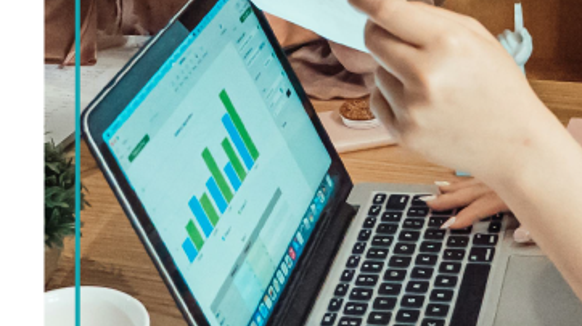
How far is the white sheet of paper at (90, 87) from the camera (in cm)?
78.4
